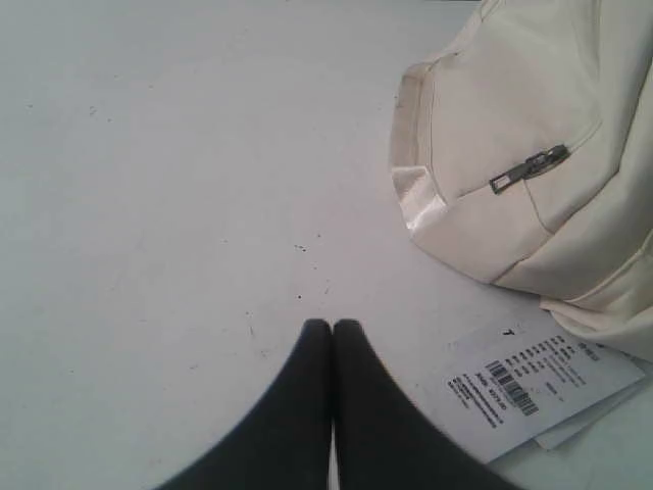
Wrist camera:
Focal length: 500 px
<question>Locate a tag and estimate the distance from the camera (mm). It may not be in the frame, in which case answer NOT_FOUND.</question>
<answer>(536, 392), 247 millimetres</answer>
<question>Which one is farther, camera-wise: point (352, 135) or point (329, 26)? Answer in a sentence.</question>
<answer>Point (329, 26), it's more distant.</answer>
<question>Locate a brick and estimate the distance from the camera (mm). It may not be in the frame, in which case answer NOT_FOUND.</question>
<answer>NOT_FOUND</answer>
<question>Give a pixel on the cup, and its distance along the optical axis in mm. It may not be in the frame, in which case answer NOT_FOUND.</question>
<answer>NOT_FOUND</answer>
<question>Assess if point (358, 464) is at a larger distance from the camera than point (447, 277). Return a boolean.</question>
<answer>False</answer>
